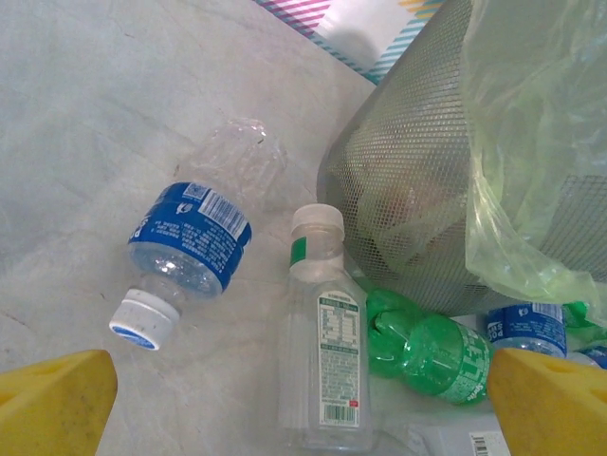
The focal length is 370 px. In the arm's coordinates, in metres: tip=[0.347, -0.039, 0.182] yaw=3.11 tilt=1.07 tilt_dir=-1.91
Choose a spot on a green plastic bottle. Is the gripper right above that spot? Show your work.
Green plastic bottle: at (437, 355)
Where the gripper would land: (162, 415)
Gap right in the image ~ 0.166 m
Gap up in the image ~ 0.038 m
Image right, in the arm's axes = (cos(yaw), sin(yaw)) = (cos(3.11), sin(3.11)) = (-1.000, 0.032)
Image up, in the arm's axes = (-sin(yaw), cos(yaw)) = (-0.032, -1.000)
Move = gap right * image right + gap up * image up = 0.166 * (-1.000, 0.032) + 0.038 * (-0.032, -1.000) = (-0.167, -0.033) m
Target = tip + move = (0.347, -0.039) + (-0.167, -0.033) = (0.180, -0.072) m
Distance to move = sqrt((-0.167)**2 + (-0.033)**2) = 0.170 m
Lined up (within 0.02 m)? 0.170 >= 0.02, so no
